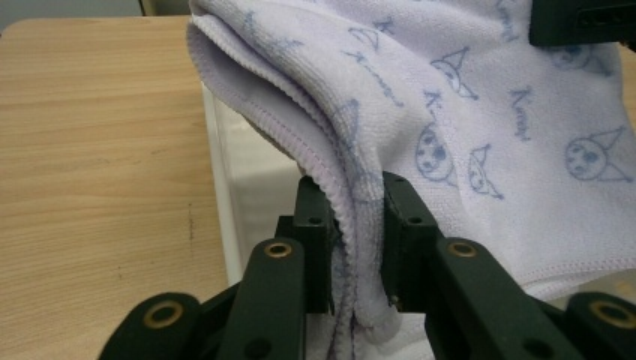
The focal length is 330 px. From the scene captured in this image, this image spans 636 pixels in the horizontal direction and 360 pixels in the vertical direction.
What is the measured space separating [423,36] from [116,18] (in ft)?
1.169

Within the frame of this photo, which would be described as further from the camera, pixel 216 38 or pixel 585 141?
pixel 585 141

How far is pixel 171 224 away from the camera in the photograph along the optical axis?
0.223 metres

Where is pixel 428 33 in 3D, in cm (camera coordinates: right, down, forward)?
(5.3, -7.1, 15.8)

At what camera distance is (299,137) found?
0.300ft

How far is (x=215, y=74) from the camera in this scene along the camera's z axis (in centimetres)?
10.1

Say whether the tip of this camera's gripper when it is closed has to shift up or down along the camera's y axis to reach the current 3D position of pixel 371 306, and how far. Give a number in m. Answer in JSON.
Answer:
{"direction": "down", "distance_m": 0.028}

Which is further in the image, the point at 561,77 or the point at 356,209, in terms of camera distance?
the point at 561,77

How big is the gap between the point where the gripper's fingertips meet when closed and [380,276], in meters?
0.030

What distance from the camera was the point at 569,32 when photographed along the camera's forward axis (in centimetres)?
14.0

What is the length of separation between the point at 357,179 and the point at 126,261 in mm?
181

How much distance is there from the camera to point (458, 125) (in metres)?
0.162

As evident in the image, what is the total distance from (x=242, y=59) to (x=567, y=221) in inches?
6.68

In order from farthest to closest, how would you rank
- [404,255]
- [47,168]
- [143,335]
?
[47,168] > [404,255] > [143,335]

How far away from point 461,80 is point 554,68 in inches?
1.78

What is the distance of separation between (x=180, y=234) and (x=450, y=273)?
0.196m

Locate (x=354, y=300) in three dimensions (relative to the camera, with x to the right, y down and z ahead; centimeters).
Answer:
(1.0, 3.4, 9.2)

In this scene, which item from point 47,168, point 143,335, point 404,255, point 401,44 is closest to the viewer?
point 143,335

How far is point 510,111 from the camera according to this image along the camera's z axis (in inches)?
6.58

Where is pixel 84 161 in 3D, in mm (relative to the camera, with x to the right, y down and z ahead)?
(-176, -14, 243)

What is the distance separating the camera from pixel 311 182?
97 millimetres

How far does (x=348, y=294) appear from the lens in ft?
0.299

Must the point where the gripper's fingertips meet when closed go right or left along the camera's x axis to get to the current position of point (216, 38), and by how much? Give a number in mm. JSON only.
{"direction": "left", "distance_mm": 40}

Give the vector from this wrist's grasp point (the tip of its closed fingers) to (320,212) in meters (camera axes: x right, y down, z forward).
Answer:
(-0.009, 0.001, -0.031)

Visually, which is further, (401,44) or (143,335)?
(401,44)

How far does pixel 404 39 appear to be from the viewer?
6.11 inches

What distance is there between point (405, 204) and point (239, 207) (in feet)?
0.561
